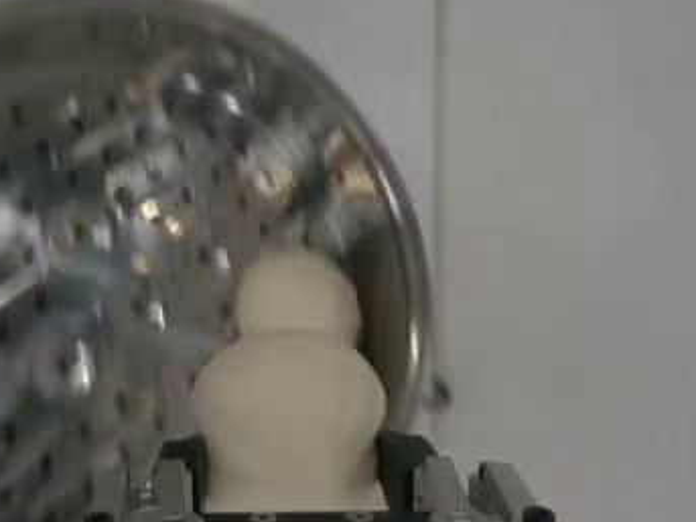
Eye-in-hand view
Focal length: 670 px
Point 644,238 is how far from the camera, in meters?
Around 0.819 meters
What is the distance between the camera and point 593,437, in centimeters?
Around 71.7 centimeters
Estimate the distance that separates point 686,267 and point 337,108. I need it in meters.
Around 0.615 meters
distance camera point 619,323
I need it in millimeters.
Around 772 millimeters
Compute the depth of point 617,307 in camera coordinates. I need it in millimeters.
Around 776 millimeters
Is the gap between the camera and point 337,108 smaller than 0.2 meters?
Nope
